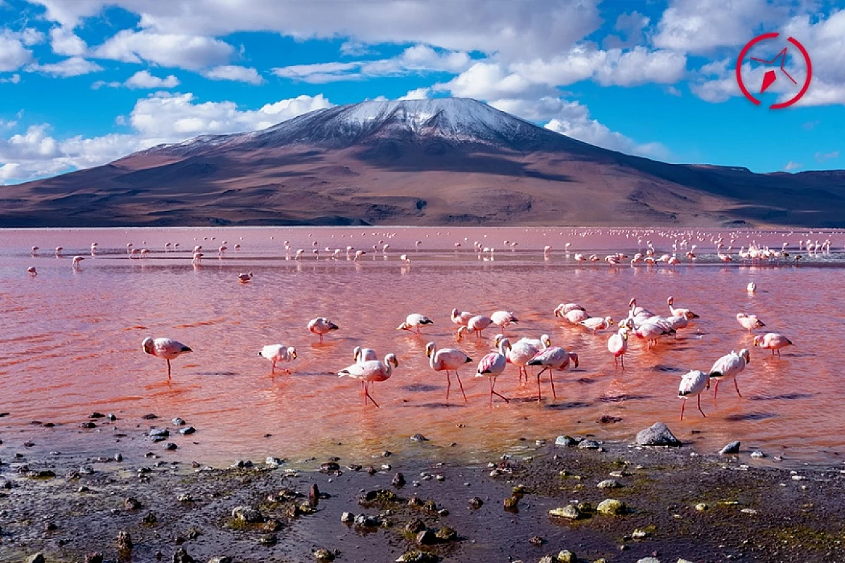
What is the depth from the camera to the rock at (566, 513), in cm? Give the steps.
Opposite edges: (548, 512), (580, 512)
Physical size across the view ≈ 26.7 cm
Apparent size = 580 − 548 = 32 px
Focal length ≈ 720 px
Distance from the camera = focal length × physical size / apparent size = 720 × 26.7 / 32 = 600.8 cm
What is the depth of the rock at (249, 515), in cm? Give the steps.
Opposite edges: (232, 515), (262, 515)
Physical size across the view ≈ 25.5 cm
Apparent size = 262 − 232 = 30 px
Distance from the camera = focal length × physical size / apparent size = 720 × 25.5 / 30 = 612.0 cm
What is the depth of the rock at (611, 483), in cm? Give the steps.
Opposite edges: (596, 486), (623, 484)
Physical size across the view ≈ 24.1 cm
Apparent size = √((623 − 596)² + (486 − 484)²) = 27 px
Distance from the camera = focal length × physical size / apparent size = 720 × 24.1 / 27 = 642.7 cm
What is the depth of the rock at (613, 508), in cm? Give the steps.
Opposite edges: (596, 506), (627, 509)
Physical size across the view ≈ 25.5 cm
Apparent size = √((627 − 596)² + (509 − 506)²) = 31 px
Distance from the camera = focal length × physical size / apparent size = 720 × 25.5 / 31 = 592.3 cm
